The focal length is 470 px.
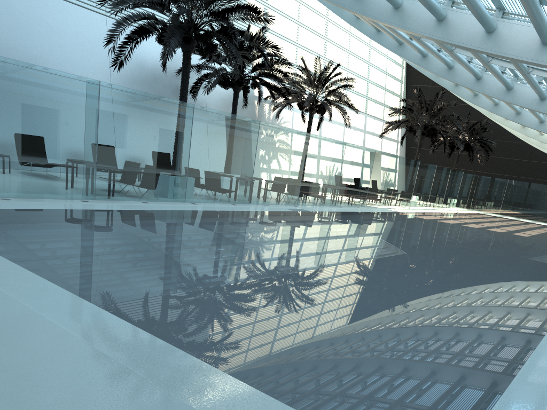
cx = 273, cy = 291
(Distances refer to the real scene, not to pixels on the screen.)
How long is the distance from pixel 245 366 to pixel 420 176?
83.8ft

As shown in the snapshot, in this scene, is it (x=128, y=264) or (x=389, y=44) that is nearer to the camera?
(x=128, y=264)

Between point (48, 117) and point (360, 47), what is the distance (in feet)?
94.7

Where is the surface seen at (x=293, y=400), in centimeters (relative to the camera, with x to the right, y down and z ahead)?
(14, 77, 330)

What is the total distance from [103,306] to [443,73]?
45.4 feet

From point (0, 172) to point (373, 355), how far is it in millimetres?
8594

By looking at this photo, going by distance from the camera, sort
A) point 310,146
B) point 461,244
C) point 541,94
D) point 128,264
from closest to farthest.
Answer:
1. point 128,264
2. point 541,94
3. point 461,244
4. point 310,146

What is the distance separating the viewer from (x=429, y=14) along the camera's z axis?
341 inches

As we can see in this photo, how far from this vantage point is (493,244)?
15281mm

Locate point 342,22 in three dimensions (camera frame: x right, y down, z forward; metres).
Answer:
(4.51, -17.72, 30.61)

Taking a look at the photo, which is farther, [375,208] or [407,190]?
[407,190]

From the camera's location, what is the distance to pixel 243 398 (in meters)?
3.21

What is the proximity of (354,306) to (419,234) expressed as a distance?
9981 millimetres

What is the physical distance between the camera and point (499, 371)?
4429mm

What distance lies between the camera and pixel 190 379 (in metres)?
3.34

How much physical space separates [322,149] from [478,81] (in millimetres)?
5987

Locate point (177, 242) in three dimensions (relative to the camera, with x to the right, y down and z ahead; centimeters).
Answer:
(-165, -85, 803)

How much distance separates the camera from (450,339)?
5.13 metres

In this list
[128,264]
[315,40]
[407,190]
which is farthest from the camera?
[315,40]

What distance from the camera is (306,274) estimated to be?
7118 mm

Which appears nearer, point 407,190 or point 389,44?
point 389,44

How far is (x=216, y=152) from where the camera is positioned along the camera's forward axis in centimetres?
1373

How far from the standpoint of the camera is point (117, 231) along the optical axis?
8.10m
